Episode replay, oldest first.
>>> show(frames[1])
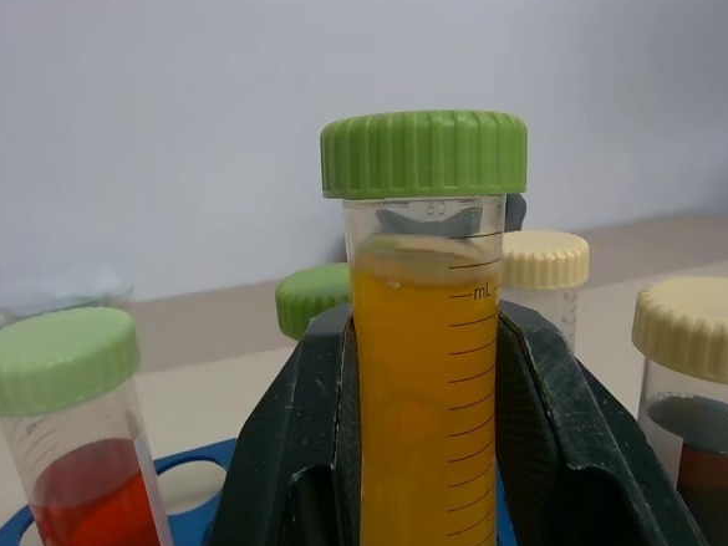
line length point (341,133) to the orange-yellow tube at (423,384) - 4.2 centimeters.
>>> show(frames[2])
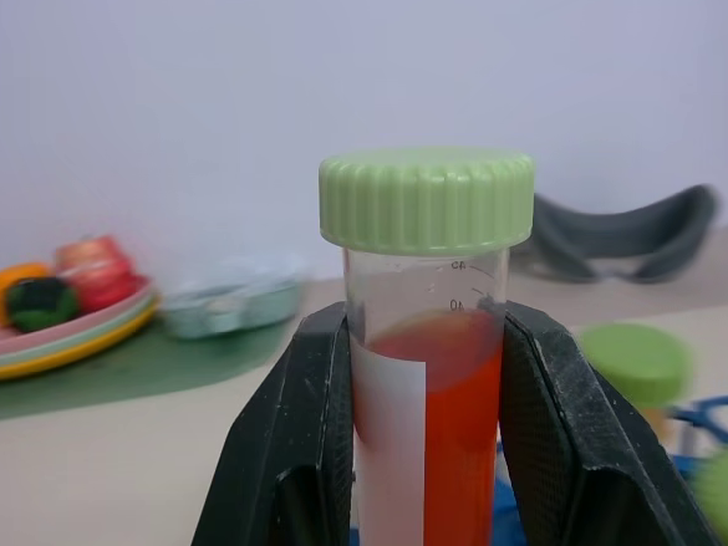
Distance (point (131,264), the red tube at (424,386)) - 56.2 centimeters.
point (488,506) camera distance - 9.1 centimeters.
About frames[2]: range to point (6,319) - 47.3 centimeters.
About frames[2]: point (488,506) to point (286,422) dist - 4.9 centimeters.
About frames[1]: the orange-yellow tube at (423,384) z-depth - 8.1 centimeters.
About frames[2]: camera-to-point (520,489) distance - 7.7 centimeters.
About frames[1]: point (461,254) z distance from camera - 7.8 centimeters.
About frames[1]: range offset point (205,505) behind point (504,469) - 7.6 centimeters.
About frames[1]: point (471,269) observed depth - 7.9 centimeters.
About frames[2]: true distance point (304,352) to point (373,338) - 1.1 centimeters.
